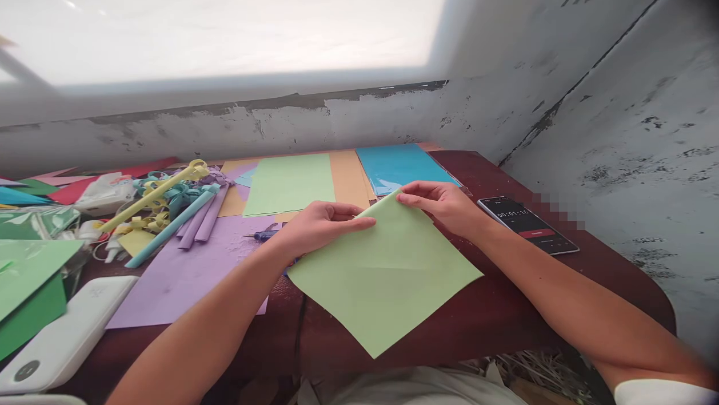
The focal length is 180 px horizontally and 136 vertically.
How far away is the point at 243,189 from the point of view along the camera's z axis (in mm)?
456

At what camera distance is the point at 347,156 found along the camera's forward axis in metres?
0.564

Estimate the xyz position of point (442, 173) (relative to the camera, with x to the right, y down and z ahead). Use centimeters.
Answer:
(21.9, -10.1, 50.3)

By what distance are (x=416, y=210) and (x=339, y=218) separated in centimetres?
11.3

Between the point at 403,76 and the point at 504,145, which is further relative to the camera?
the point at 504,145

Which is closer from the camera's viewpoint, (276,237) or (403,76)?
(276,237)

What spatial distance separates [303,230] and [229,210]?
0.313 meters

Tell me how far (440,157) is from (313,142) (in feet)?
1.374

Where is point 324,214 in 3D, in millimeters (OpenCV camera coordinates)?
(-46, 21, 233)

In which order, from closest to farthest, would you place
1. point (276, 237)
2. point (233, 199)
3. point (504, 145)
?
point (276, 237), point (233, 199), point (504, 145)

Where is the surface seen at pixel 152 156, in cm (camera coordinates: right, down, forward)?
(-70.1, -20.6, 56.2)

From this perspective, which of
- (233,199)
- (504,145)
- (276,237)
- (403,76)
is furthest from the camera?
(504,145)

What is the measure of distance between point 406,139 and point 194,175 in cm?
67.8

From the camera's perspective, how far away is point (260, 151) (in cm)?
62.5

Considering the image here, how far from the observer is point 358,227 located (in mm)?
226

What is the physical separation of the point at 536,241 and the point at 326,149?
636 mm

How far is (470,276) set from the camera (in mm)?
275

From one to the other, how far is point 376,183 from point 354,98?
34.2 centimetres

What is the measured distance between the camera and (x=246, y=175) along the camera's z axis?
0.500m

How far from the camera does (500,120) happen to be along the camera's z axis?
69.8 centimetres

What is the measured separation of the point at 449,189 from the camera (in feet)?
0.855

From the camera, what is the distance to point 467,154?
0.591 m

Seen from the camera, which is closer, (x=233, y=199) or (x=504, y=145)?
(x=233, y=199)
